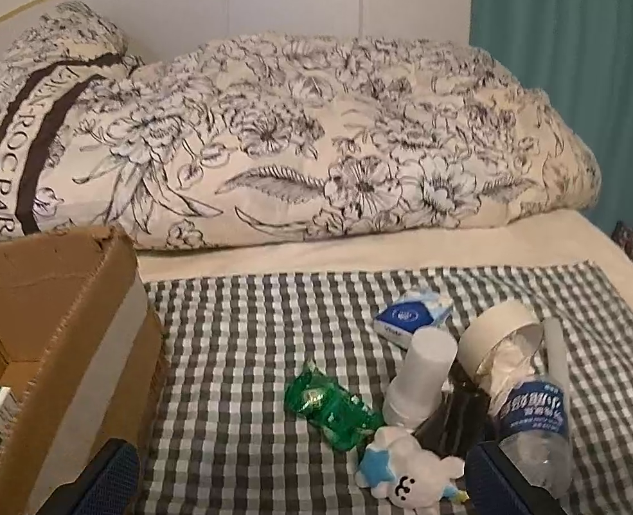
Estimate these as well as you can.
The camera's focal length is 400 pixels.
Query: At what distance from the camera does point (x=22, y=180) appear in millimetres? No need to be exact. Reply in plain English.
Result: In camera coordinates, point (x=22, y=180) has a depth of 436 millimeters.
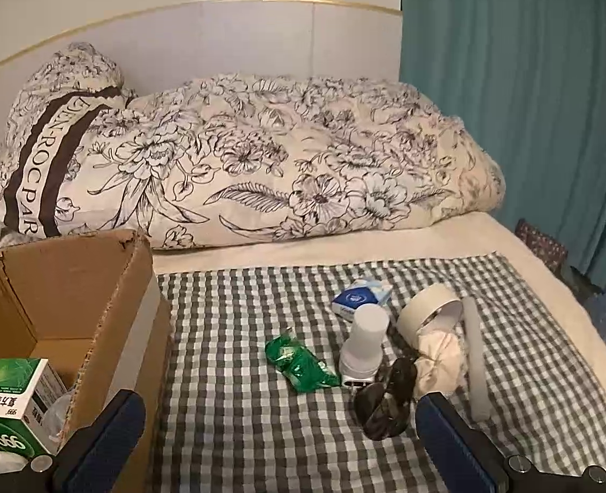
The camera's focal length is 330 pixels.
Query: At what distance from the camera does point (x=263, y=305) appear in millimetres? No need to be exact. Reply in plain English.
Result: In camera coordinates, point (x=263, y=305) has a depth of 431 millimeters.
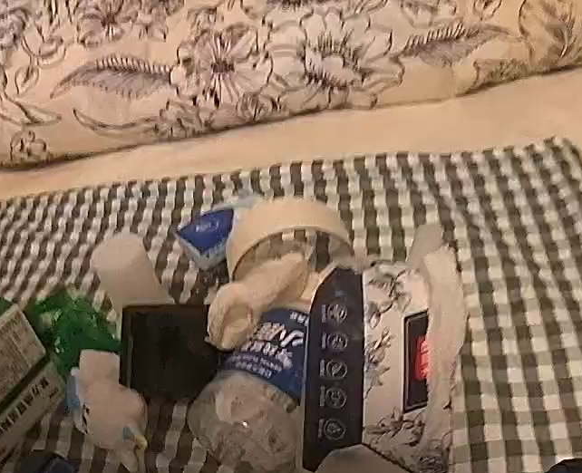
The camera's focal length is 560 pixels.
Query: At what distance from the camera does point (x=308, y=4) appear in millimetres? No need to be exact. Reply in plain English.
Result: In camera coordinates, point (x=308, y=4) has a depth of 550 millimeters.
